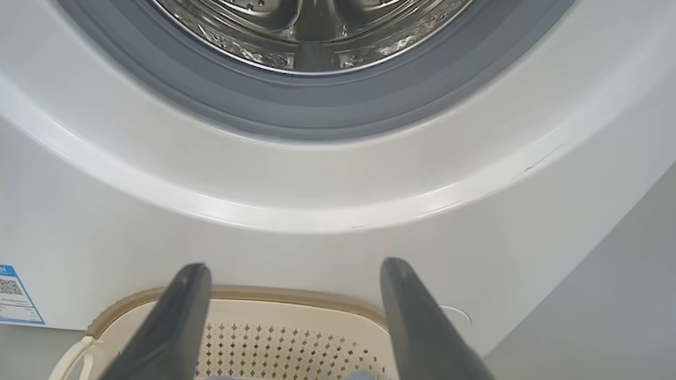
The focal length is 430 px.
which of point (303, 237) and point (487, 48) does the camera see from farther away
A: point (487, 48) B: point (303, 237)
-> B
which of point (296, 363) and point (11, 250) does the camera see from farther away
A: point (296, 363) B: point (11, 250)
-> A
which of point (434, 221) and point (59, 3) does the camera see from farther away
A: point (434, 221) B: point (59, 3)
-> A
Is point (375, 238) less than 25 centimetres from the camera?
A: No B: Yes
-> A
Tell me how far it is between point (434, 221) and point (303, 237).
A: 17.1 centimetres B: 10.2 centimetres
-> B
